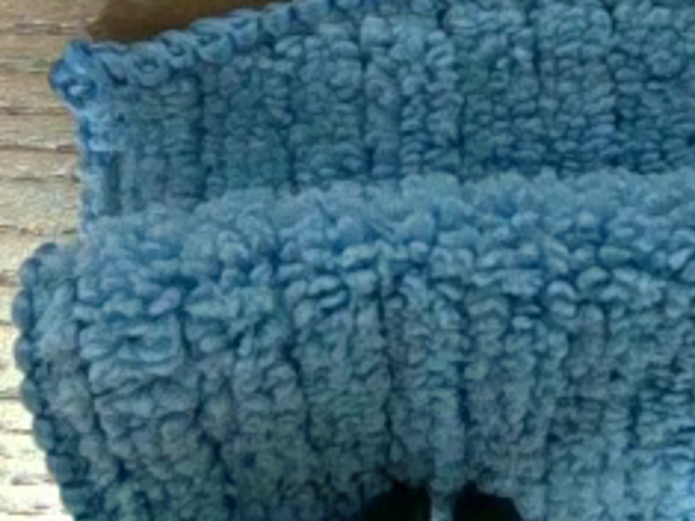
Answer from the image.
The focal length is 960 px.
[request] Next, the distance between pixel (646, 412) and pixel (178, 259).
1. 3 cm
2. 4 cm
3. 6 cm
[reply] 2.
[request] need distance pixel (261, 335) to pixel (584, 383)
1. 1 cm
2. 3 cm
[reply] 2.
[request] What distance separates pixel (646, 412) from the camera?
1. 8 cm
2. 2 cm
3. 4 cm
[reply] 1.
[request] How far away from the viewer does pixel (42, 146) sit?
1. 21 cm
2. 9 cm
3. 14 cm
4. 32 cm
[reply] 2.
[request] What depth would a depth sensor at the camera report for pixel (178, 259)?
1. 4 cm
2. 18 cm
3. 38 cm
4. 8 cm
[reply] 4.
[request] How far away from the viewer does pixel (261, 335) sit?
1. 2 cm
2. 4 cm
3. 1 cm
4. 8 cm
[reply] 4.
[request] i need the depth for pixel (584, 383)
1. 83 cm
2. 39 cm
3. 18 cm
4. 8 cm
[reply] 4.
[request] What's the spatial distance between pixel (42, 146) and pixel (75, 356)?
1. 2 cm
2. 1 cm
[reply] 1.
